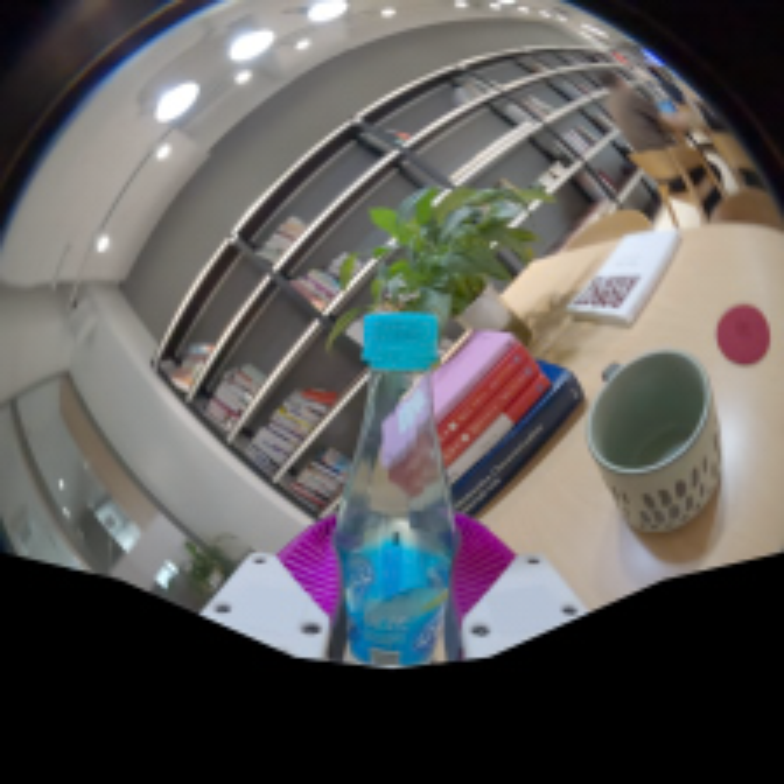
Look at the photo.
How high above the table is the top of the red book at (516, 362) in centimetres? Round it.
11 cm

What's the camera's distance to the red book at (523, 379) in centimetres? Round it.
31 cm

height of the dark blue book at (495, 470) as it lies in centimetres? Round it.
5 cm

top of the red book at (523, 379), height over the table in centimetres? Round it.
8 cm

